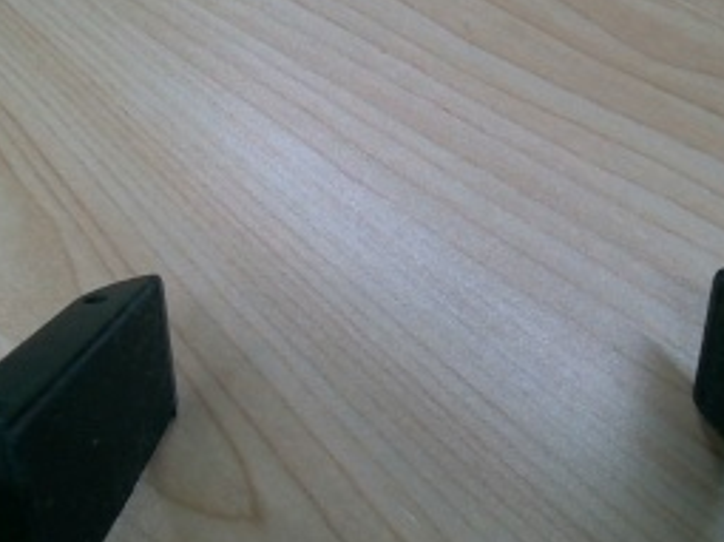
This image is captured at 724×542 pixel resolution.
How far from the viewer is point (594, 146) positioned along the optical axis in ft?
0.413

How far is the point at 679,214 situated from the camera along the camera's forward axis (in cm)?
11.8

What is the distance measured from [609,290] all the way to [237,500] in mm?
73

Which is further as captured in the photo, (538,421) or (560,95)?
(560,95)

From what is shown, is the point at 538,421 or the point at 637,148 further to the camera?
the point at 637,148

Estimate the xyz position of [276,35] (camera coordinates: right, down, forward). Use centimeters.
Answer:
(-1.9, -5.4, 14.1)

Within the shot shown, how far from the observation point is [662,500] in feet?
0.312

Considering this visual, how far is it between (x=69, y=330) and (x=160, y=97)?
0.252 feet

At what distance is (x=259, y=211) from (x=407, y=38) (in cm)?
5.5

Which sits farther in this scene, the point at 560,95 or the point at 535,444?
the point at 560,95

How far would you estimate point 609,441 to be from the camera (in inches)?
3.92

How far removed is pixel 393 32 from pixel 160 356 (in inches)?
3.70

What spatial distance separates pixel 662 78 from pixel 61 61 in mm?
134

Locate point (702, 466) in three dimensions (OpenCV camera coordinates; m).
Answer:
(0.055, 0.031, 0.097)

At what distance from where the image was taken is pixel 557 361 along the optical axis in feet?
0.347

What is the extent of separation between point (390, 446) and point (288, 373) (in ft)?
0.069

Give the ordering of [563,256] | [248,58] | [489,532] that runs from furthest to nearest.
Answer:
[248,58] → [563,256] → [489,532]

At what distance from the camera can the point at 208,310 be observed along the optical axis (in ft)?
0.364

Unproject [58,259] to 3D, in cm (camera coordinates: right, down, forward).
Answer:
(-5.6, -0.2, 11.6)

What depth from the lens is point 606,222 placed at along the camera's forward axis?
11.8 centimetres

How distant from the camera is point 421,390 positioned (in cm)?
10.4

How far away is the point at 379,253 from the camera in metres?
0.115

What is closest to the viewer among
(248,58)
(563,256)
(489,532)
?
(489,532)
